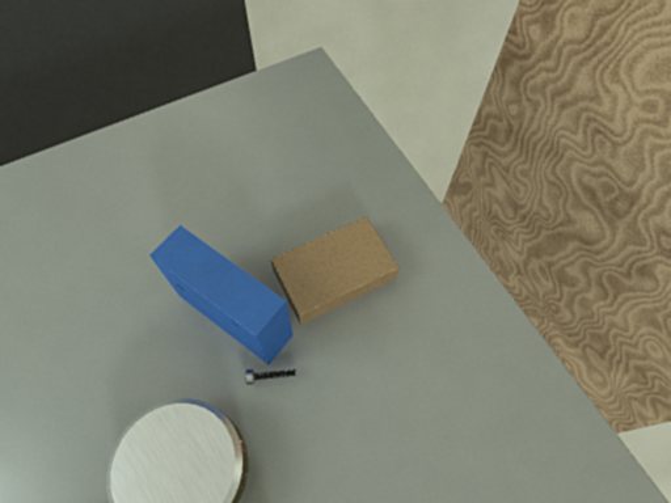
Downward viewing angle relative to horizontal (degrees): 63
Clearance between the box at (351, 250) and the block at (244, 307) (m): 0.01
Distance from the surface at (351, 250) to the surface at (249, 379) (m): 0.13
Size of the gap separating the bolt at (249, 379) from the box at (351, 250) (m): 0.04
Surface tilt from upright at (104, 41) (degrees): 0
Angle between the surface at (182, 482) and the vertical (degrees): 90
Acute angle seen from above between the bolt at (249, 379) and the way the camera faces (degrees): 83
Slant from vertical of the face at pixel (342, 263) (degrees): 90
